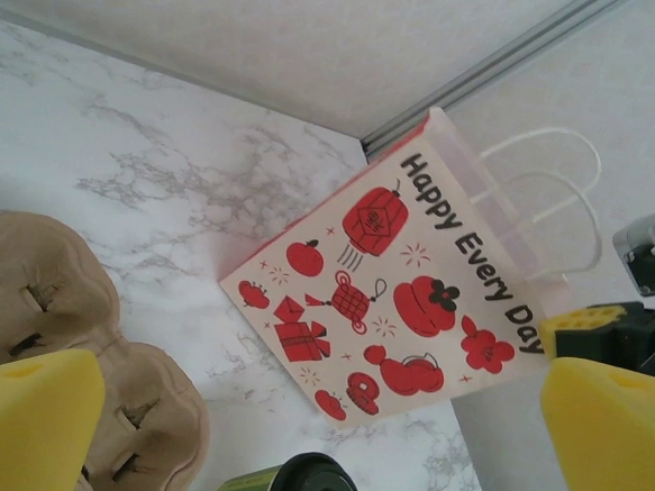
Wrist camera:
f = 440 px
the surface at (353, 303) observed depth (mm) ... 408
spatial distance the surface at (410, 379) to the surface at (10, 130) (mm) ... 417
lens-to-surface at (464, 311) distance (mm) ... 358
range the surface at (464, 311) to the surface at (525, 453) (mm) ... 533
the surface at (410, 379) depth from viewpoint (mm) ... 411
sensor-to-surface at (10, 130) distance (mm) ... 368
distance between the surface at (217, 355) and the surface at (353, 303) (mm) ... 150
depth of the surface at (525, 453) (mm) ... 743
